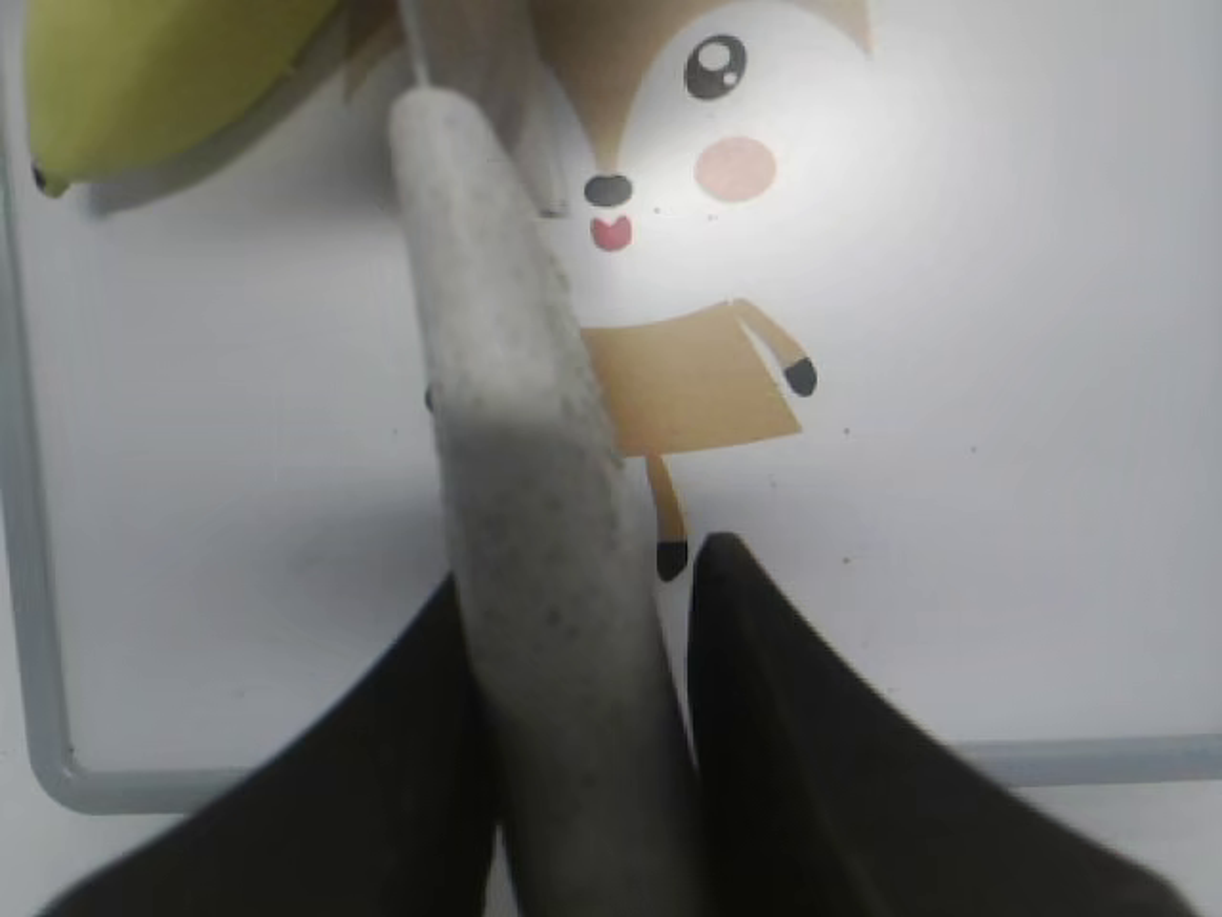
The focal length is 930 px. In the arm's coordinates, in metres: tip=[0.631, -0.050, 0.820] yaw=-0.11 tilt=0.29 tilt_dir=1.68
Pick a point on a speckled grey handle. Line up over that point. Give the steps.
Speckled grey handle: pixel (526, 514)
Spot straight below the gripper: (605, 619)
Offset right in the image ≈ -0.006 m
Offset up in the image ≈ 0.021 m
Image right, in the arm's axes = (cos(yaw), sin(yaw)) = (cos(-0.11), sin(-0.11)) = (0.994, -0.110)
Image up, in the arm's axes = (-sin(yaw), cos(yaw)) = (0.110, 0.994)
Move = offset right × image right + offset up × image up = -0.006 × (0.994, -0.110) + 0.021 × (0.110, 0.994) = (-0.004, 0.022) m
Target = tip + move = (0.631, -0.050) + (-0.004, 0.022) = (0.627, -0.028) m
Length of the move = √((-0.004)² + 0.022²) = 0.022 m
Lined up already (within 0.02 m)? 0.022 ≥ 0.02, so no
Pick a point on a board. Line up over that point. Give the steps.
Board: pixel (1070, 478)
Spot straight below the gripper: (605, 619)
Offset right in the image ≈ 0.076 m
Offset up in the image ≈ 0.009 m
Image right, in the arm's axes = (cos(yaw), sin(yaw)) = (cos(-0.11), sin(-0.11)) = (0.994, -0.110)
Image up, in the arm's axes = (-sin(yaw), cos(yaw)) = (0.110, 0.994)
Move = offset right × image right + offset up × image up = 0.076 × (0.994, -0.110) + 0.009 × (0.110, 0.994) = (0.077, 0.001) m
Target = tip + move = (0.631, -0.050) + (0.077, 0.001) = (0.708, -0.049) m
Length of the move = √(0.077² + 0.001²) = 0.077 m
Lined up already (within 0.02 m)? 0.077 ≥ 0.02, so no
